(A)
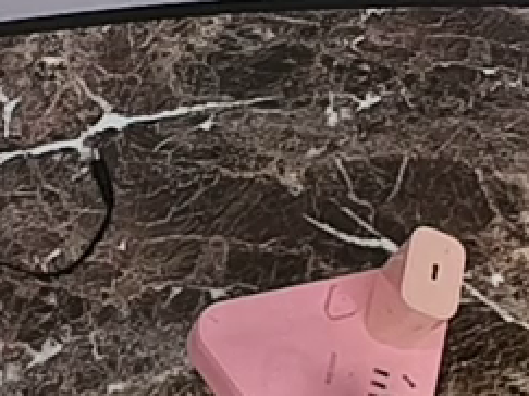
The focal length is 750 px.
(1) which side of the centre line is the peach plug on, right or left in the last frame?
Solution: right
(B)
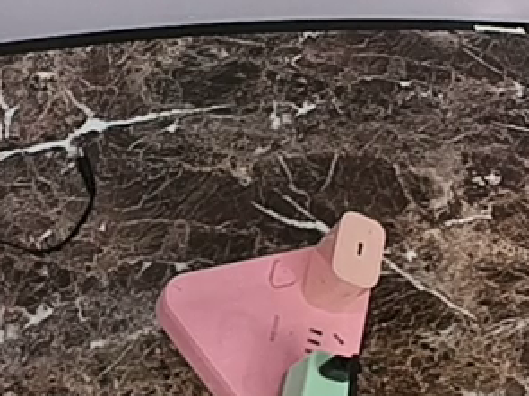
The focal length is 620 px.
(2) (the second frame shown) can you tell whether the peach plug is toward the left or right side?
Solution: right
